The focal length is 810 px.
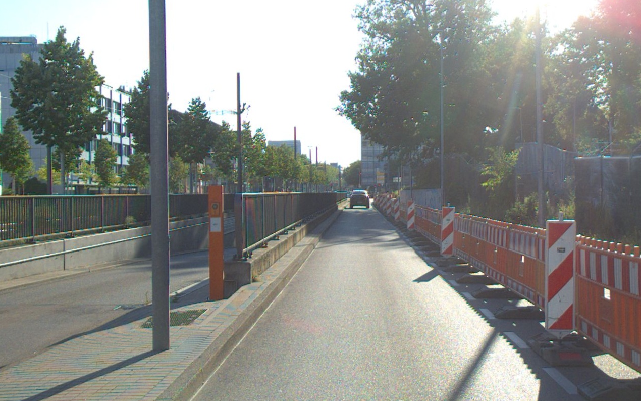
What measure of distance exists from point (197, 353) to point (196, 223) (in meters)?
28.8

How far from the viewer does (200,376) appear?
21.3ft

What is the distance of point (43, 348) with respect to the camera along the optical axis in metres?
8.90

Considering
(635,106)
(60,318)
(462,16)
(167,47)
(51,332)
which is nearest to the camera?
(167,47)

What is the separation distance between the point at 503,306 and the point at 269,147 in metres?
65.0

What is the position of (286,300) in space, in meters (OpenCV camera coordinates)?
(-0.48, 1.36, 11.71)

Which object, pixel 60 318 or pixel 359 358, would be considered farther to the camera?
pixel 60 318

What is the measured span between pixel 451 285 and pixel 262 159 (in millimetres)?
51309

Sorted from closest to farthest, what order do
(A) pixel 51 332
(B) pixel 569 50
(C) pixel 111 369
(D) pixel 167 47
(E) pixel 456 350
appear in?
1. (C) pixel 111 369
2. (D) pixel 167 47
3. (E) pixel 456 350
4. (A) pixel 51 332
5. (B) pixel 569 50

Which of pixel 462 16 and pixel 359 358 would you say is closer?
pixel 359 358

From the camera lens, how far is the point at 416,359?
7679 millimetres

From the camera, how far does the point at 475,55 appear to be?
6501cm

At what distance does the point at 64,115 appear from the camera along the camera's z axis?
23663mm

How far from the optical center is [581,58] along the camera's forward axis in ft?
176

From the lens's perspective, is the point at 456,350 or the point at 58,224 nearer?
the point at 456,350

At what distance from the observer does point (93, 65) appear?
24.7 m

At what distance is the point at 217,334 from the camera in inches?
324

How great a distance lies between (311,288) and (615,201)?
1061 centimetres

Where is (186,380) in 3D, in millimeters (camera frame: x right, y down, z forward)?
(-1015, 1306, 6345)

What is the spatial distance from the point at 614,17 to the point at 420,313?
1782 inches

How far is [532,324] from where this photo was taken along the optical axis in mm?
9748

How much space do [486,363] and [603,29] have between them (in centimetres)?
4622

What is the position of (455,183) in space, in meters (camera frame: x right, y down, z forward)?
(8.85, -1.04, 53.07)
